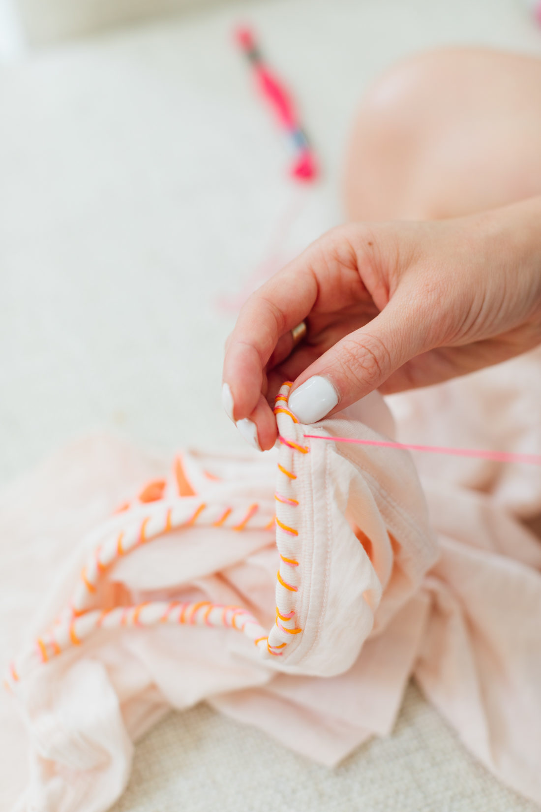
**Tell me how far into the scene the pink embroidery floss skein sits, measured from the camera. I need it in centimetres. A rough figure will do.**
about 66 cm

